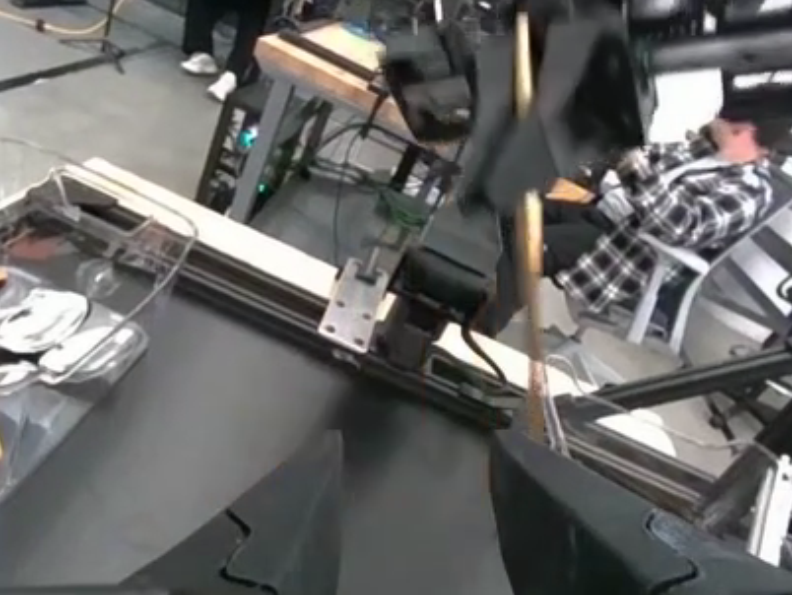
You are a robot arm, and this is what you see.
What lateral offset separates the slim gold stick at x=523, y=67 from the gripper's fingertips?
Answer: 2.1 inches right
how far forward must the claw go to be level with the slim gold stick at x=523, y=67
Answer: 6.9 inches
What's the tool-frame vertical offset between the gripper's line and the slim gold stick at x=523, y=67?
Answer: 2.9 inches up
